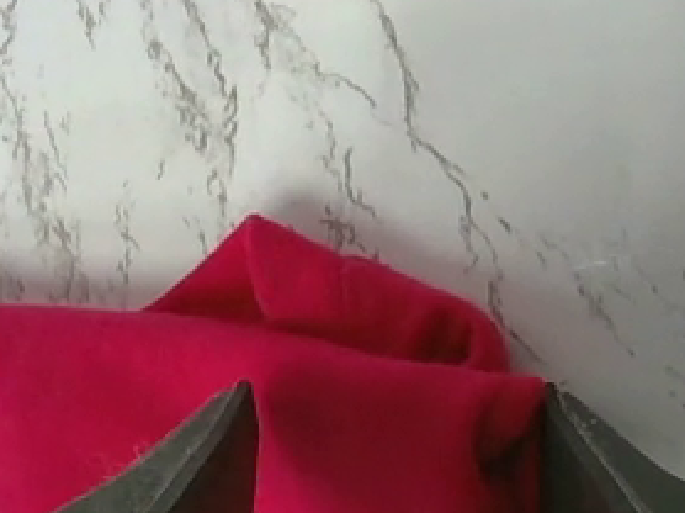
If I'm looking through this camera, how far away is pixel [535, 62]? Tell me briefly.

The depth at pixel [535, 62] is 147 mm.

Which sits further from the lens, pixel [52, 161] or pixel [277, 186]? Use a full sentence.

Of pixel [277, 186] and pixel [52, 161], the camera is farther from pixel [52, 161].

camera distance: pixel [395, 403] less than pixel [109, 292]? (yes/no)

Yes.

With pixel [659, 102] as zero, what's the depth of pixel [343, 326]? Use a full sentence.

The difference in camera distance, pixel [343, 326] minus pixel [659, 102], is 24 mm.

